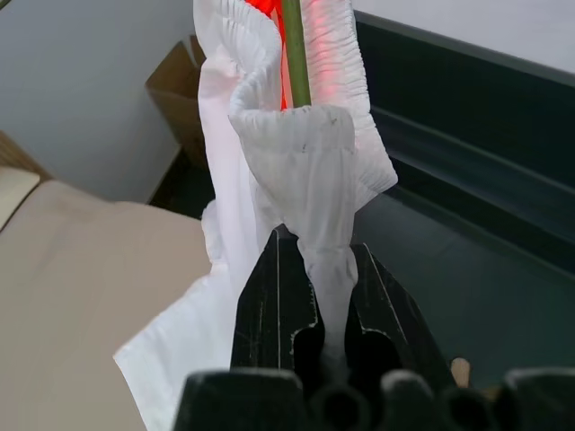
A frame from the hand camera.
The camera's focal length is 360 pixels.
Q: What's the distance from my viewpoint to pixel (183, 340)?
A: 29.6 cm
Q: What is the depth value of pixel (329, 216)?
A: 6.6 cm
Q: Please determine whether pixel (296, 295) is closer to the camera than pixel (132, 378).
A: yes
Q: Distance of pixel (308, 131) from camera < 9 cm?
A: yes
